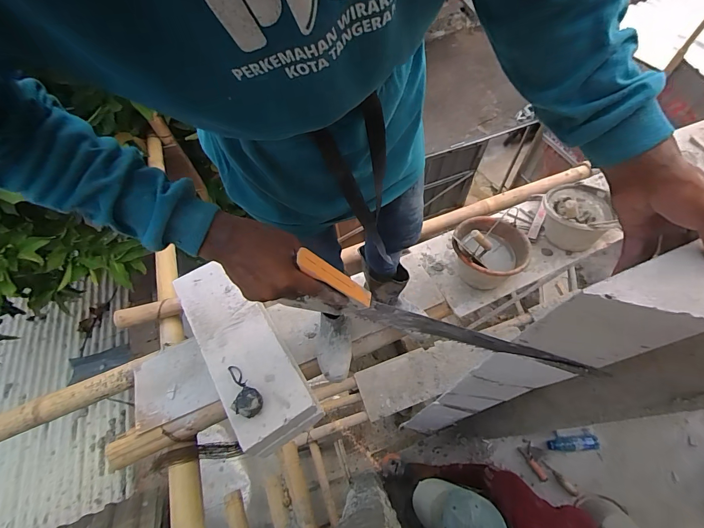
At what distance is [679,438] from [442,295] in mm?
1394

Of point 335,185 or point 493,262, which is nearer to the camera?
point 335,185

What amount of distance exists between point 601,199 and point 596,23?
1161 mm

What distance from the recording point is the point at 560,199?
1224 millimetres

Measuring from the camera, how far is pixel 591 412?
0.80m

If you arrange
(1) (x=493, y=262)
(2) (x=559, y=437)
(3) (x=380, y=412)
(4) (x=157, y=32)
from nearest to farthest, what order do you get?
(4) (x=157, y=32) < (1) (x=493, y=262) < (2) (x=559, y=437) < (3) (x=380, y=412)

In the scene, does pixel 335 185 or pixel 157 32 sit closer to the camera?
pixel 157 32

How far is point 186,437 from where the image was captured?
3.304 feet

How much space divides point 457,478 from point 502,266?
83.0cm

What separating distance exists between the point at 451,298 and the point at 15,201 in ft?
5.62

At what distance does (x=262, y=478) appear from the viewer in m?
2.21

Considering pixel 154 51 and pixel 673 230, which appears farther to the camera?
pixel 673 230

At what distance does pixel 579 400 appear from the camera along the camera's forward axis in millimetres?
843

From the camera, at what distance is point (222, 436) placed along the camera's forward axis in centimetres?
244.7

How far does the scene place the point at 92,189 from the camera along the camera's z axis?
0.30 metres

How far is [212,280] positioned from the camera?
109.6 cm

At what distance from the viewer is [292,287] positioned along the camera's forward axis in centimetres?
36.9

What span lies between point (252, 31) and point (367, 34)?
8.9 centimetres

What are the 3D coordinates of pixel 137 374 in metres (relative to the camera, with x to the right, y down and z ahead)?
(-0.655, 0.338, 1.063)

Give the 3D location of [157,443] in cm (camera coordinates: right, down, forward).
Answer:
(-54.3, 50.4, 97.7)

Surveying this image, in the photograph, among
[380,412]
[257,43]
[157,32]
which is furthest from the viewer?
[380,412]

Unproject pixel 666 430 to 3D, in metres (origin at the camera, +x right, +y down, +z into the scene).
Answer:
(1.423, 0.754, 1.580)

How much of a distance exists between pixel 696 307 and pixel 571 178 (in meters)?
1.48
